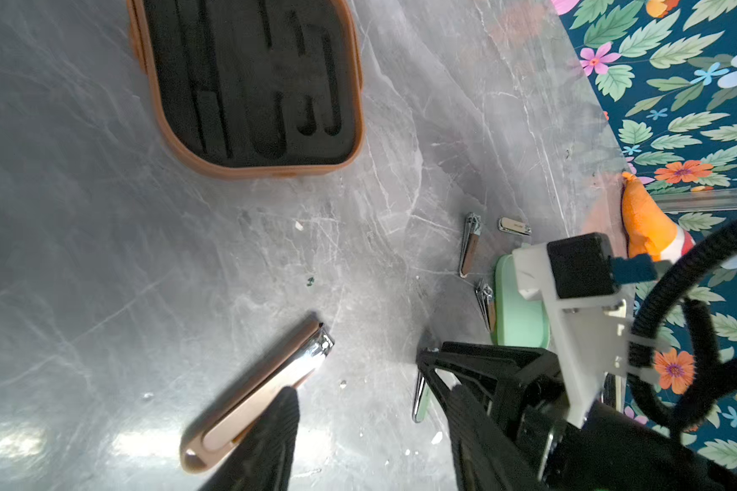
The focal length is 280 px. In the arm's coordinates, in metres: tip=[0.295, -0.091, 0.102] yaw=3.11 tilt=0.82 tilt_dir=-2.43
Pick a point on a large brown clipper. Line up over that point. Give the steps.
Large brown clipper: at (257, 391)
Going straight down, the gripper lands at: (283, 338)
Offset right in the picture ≈ -0.016 m
Offset up in the picture ≈ -0.022 m
Picture right, in the arm's axes = (cos(yaw), sin(yaw)) = (cos(3.11), sin(3.11)) = (-1.000, 0.032)
Picture up, in the arm's axes = (-sin(yaw), cos(yaw)) = (-0.032, -1.000)
Move = offset right × picture right + offset up × picture up = -0.016 × (-1.000, 0.032) + (-0.022) × (-0.032, -1.000) = (0.017, 0.021) m
Goal = tip + move = (0.295, -0.091) + (0.017, 0.021) = (0.312, -0.070) m
Length of the move = √(0.017² + 0.021²) = 0.027 m
Already lined up (within 0.02 m)? 0.027 ≥ 0.02, so no
